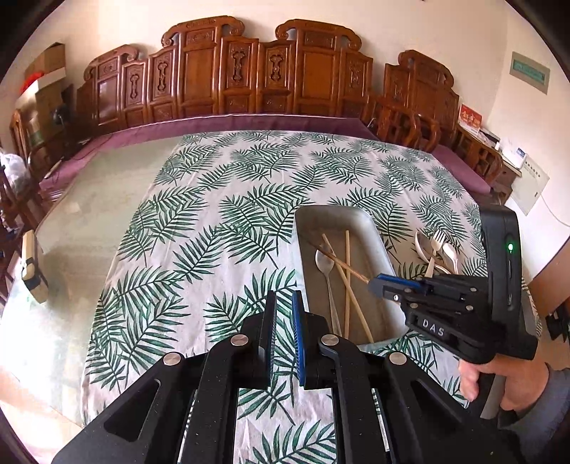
**Question:** Report the depth value at the point at 221,349.
**Answer:** About 7.4 cm

**Question:** Please compute the straight-line distance between the point at 221,349 and the point at 330,257.
**Answer:** About 26.9 cm

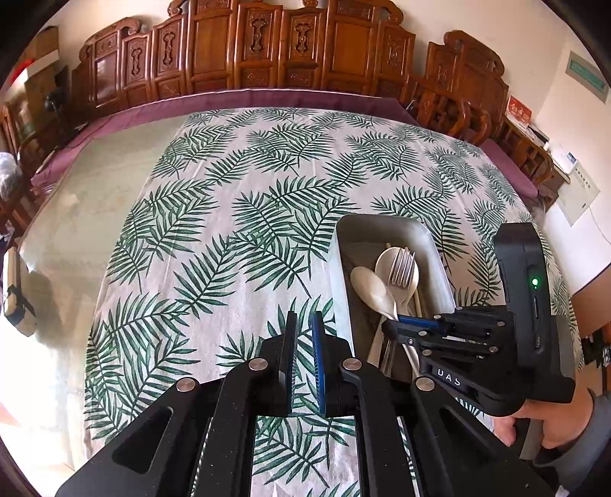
**Question:** Report the depth value at the point at 131,395.
**Answer:** About 16.8 cm

**Question:** Please compute the straight-line distance between the point at 332,381 and the point at 446,112.
**Answer:** About 104.5 cm

